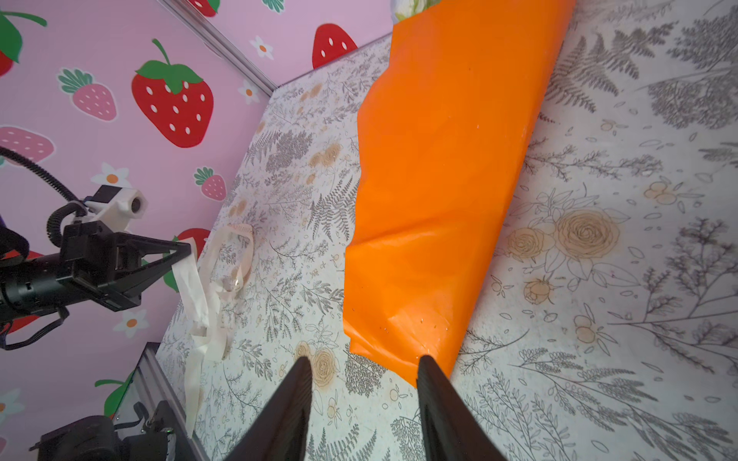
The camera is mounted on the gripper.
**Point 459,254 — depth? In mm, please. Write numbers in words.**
Two hundred twenty-three millimetres.

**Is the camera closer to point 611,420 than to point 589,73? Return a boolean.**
True

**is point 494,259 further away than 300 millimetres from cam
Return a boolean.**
False

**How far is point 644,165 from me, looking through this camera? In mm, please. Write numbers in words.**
One hundred ninety-eight millimetres.

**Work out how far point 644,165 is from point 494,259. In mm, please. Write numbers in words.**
One hundred twenty-six millimetres.

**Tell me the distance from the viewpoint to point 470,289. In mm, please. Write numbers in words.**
Two hundred fourteen millimetres.

